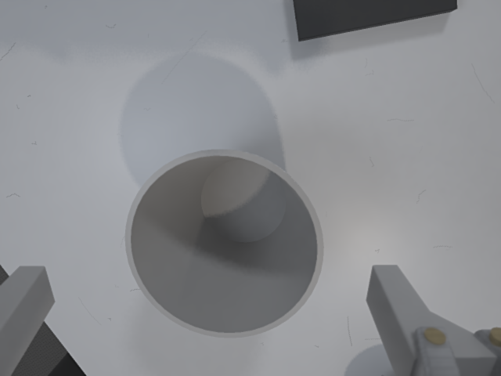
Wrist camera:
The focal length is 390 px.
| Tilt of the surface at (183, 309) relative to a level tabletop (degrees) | 82 |
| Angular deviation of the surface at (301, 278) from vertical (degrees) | 9 |
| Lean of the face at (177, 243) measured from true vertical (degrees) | 11 |
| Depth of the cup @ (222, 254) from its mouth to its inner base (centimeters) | 8 |
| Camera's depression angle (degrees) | 75 |
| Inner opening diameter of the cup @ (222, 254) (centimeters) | 9 |
